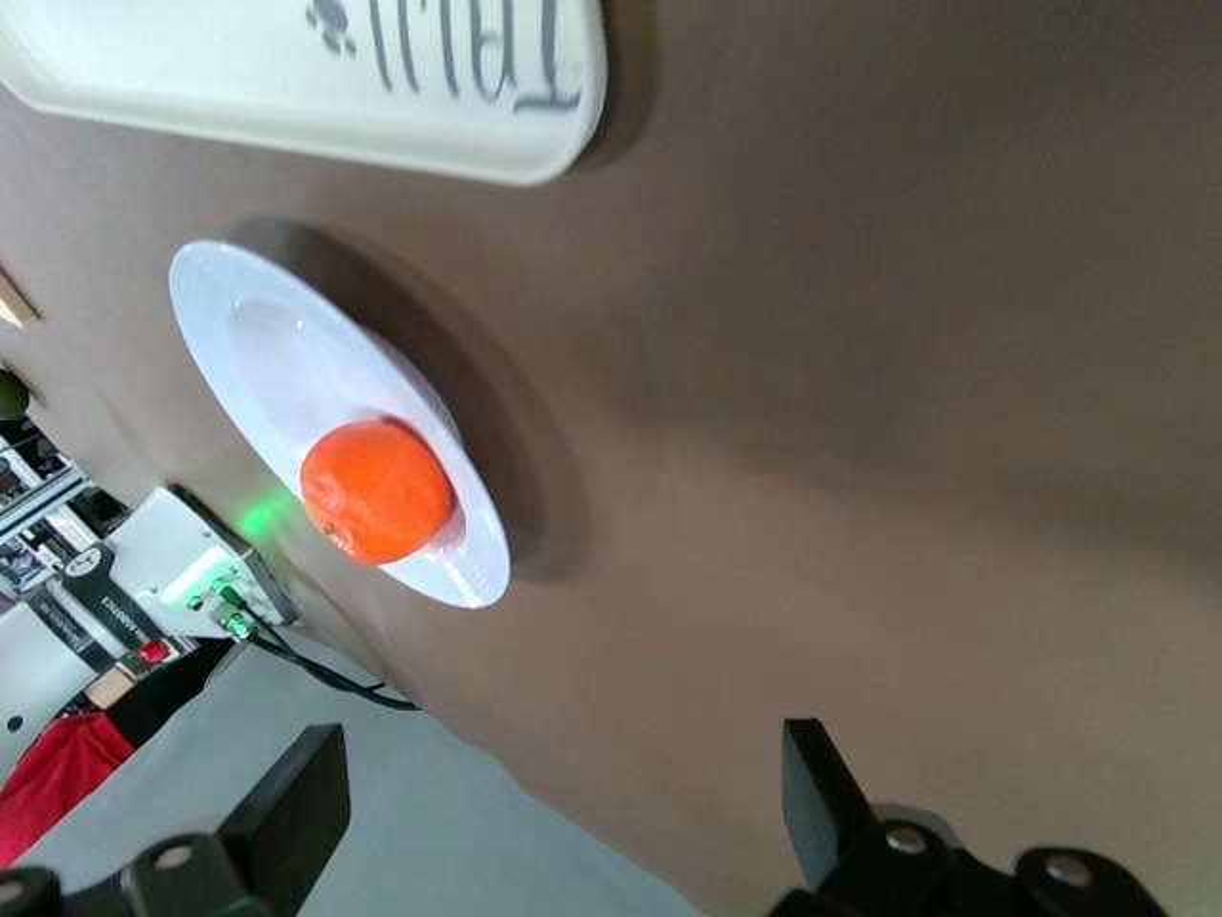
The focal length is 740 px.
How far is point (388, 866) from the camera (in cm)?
81.1
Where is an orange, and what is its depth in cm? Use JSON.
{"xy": [375, 488], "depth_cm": 34.0}
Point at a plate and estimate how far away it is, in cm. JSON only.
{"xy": [291, 367], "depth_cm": 38.1}
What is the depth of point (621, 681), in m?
0.428
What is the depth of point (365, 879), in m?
0.807
